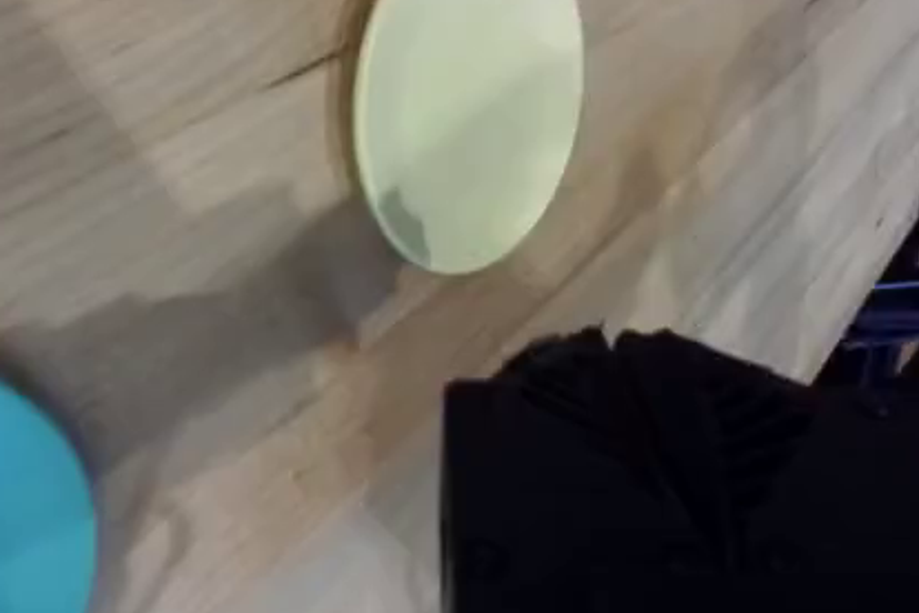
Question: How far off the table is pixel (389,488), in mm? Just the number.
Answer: 0

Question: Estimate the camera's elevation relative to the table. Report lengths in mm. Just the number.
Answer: 176

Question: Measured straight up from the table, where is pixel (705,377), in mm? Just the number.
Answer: 127

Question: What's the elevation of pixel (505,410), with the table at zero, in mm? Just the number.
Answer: 108

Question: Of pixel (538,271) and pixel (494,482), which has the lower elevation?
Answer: pixel (538,271)

